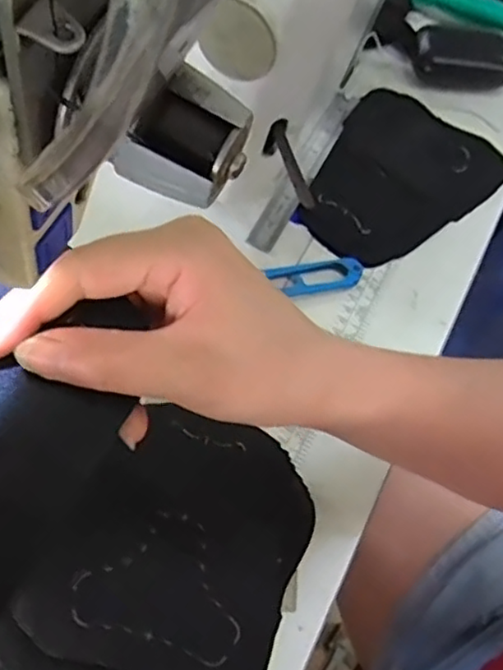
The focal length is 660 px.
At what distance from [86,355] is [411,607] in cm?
43.7

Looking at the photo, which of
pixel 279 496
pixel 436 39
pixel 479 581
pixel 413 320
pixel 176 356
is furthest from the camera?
pixel 436 39

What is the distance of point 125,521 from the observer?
318 mm

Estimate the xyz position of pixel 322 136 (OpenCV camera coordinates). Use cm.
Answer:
(5.4, -15.5, 53.5)

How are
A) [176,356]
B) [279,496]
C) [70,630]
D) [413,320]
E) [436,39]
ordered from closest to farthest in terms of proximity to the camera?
1. [176,356]
2. [70,630]
3. [279,496]
4. [413,320]
5. [436,39]

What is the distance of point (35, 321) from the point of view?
0.220 metres

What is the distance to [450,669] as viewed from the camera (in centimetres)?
48.6

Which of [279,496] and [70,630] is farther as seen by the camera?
[279,496]

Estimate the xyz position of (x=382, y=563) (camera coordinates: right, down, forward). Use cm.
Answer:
(11.0, 19.6, 56.0)

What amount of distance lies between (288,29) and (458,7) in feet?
1.139

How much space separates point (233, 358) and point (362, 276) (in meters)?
0.272

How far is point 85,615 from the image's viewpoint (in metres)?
0.299

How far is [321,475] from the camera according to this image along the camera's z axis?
15.53 inches

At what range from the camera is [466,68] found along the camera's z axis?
58.4 centimetres

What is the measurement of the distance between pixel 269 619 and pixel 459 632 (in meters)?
0.268

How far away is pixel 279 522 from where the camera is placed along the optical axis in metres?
0.344

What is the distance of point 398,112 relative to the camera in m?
0.569

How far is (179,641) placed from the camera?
30.3 cm

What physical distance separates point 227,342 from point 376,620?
0.427m

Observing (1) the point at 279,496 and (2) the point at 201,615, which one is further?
(1) the point at 279,496

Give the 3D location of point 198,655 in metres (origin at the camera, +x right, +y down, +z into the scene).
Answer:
(-0.025, 0.152, 0.303)

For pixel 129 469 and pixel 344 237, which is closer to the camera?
pixel 129 469

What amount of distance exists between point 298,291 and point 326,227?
6.1 cm
